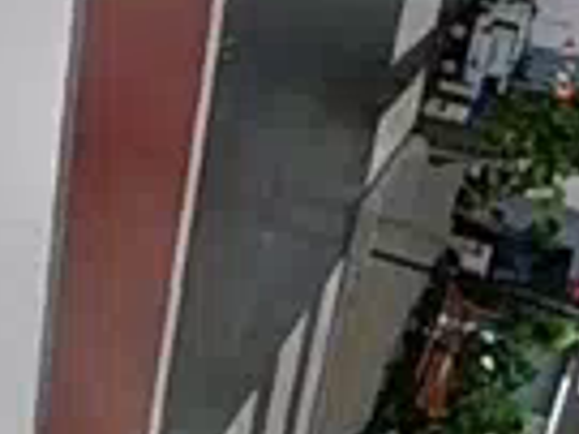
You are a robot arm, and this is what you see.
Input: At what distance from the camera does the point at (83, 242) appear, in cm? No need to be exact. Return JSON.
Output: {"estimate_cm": 264}
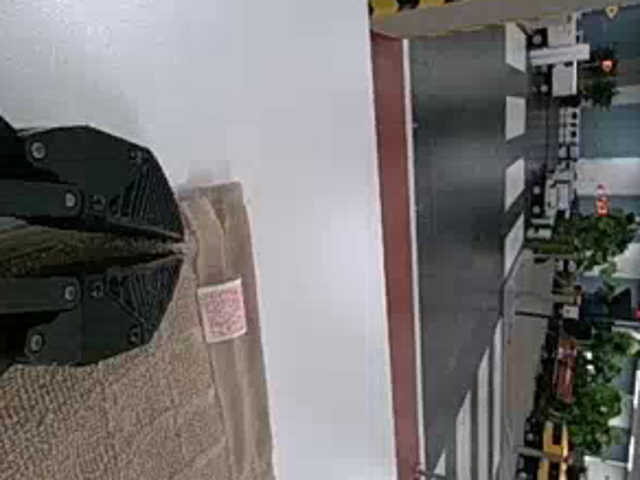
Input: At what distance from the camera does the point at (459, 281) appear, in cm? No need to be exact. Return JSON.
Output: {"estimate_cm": 421}
